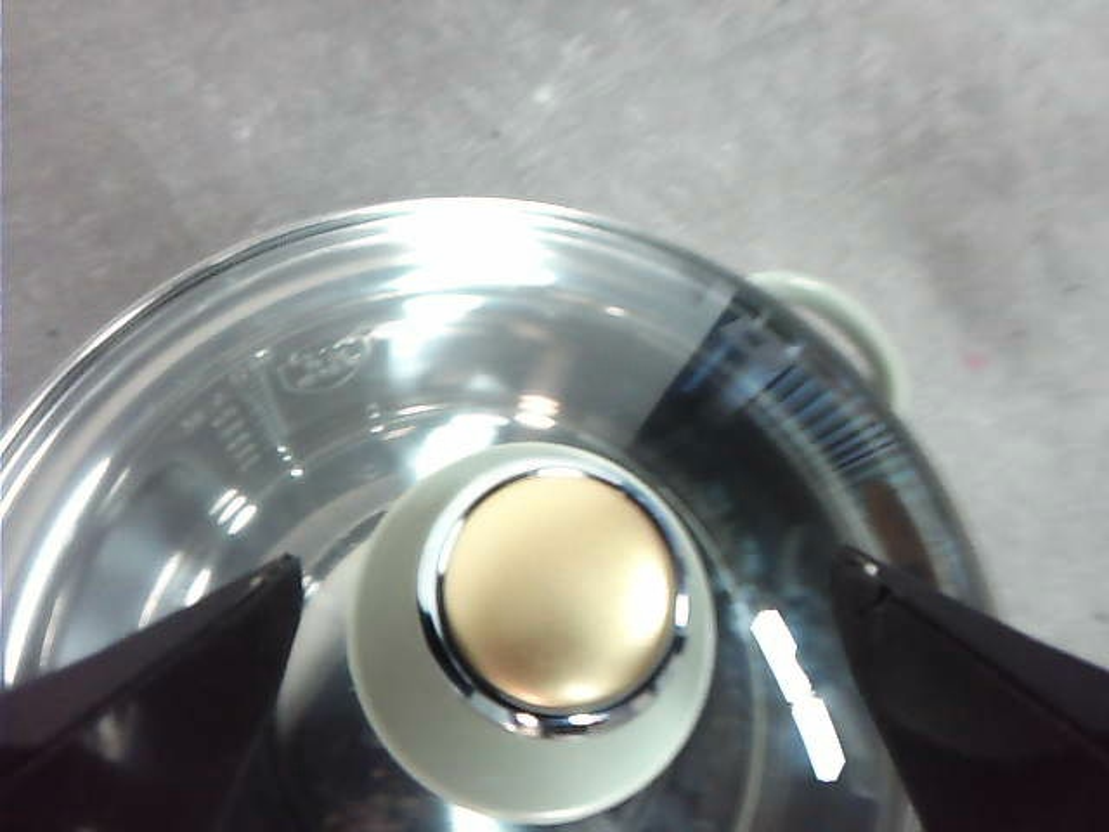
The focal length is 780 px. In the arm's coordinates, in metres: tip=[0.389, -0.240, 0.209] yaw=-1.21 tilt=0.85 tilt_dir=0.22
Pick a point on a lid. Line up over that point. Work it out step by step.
Lid: pixel (314, 377)
Spot straight below the gripper: (567, 576)
Offset right in the picture ≈ -0.062 m
Offset up in the picture ≈ 0.077 m
Picture right, in the arm's axes = (cos(yaw), sin(yaw)) = (cos(-1.21), sin(-1.21)) = (0.353, -0.936)
Picture up, in the arm's axes = (-sin(yaw), cos(yaw)) = (0.936, 0.353)
Move = offset right × picture right + offset up × picture up = -0.062 × (0.353, -0.936) + 0.077 × (0.936, 0.353) = (0.050, 0.085) m
New position = tip + move = (0.389, -0.240) + (0.050, 0.085) = (0.439, -0.155) m
Length of the move = √(0.050² + 0.085²) = 0.099 m
Already lined up (within 0.02 m)? 0.099 ≥ 0.02, so no
